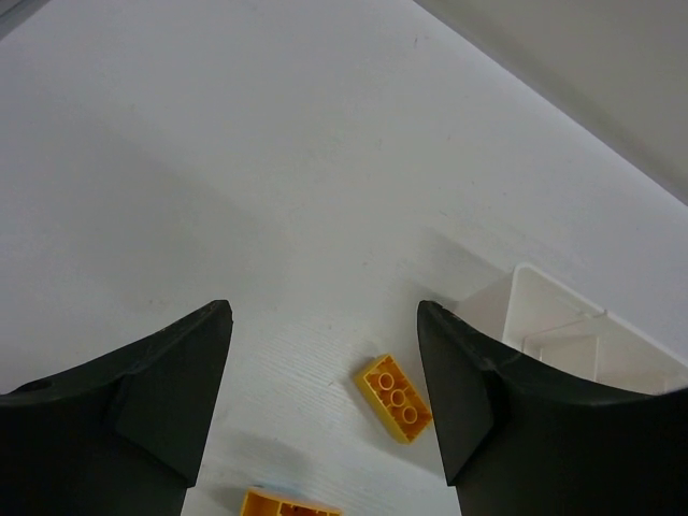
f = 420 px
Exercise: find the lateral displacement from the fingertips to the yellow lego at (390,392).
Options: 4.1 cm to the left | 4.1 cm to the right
4.1 cm to the right
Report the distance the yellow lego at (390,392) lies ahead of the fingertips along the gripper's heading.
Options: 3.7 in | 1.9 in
1.9 in
